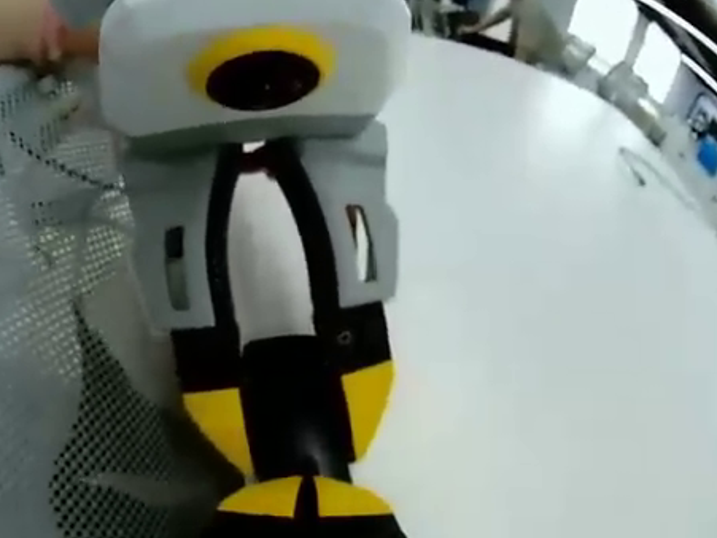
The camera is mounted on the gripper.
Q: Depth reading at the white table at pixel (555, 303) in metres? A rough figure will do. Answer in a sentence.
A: The camera is 0.21 metres from the white table at pixel (555, 303).
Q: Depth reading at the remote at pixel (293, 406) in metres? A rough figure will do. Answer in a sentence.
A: The camera is 0.11 metres from the remote at pixel (293, 406).
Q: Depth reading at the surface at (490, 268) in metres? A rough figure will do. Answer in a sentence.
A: The camera is 0.21 metres from the surface at (490, 268).
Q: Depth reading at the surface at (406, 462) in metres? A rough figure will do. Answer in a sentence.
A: The camera is 0.14 metres from the surface at (406, 462).
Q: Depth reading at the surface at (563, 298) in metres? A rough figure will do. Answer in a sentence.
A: The camera is 0.21 metres from the surface at (563, 298).
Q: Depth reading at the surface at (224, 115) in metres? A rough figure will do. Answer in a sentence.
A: The camera is 0.06 metres from the surface at (224, 115).
